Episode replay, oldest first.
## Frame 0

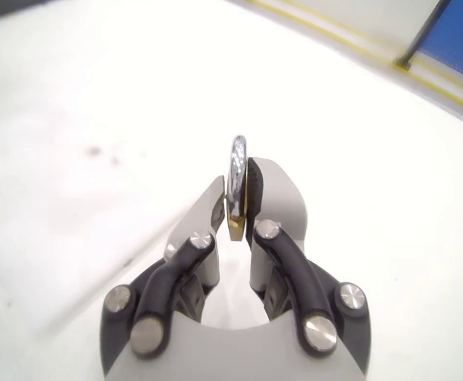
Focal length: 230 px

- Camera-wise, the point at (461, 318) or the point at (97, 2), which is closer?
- the point at (461, 318)
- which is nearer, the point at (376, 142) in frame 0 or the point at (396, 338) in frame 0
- the point at (396, 338) in frame 0
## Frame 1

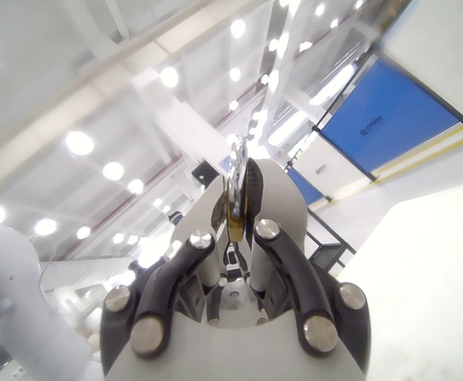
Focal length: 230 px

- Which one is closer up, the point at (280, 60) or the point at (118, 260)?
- the point at (280, 60)
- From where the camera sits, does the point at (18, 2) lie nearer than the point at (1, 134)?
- yes
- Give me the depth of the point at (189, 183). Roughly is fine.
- approximately 5.92m
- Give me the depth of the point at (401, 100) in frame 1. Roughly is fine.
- approximately 2.03m
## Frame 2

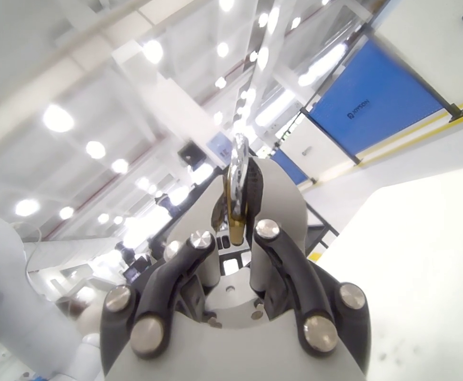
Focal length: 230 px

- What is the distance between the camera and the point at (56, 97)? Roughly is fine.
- approximately 2.47m
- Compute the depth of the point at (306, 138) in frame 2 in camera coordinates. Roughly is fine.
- approximately 3.58m
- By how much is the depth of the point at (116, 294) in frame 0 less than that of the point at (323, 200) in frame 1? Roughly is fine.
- 4.21m
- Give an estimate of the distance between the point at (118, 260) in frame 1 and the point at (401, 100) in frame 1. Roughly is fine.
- approximately 6.64m
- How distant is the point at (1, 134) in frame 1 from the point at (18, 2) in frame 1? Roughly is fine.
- approximately 1.52m
